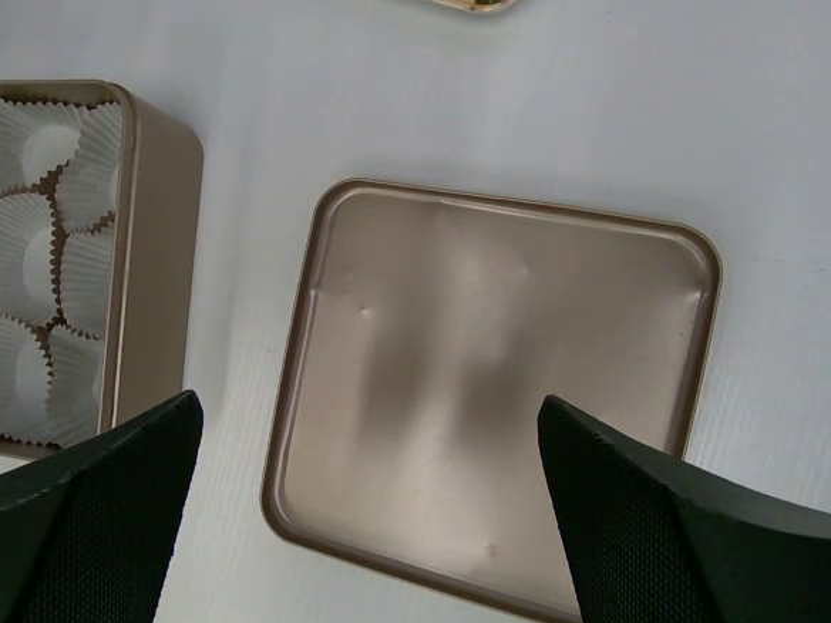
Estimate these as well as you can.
* **the box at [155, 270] left-right offset relative to the gripper (centimeters; use signs: + is right):** -10.7
* **lateral correction for the lid:** right
* **remaining fingertip advance to the box (centimeters):** 11.8
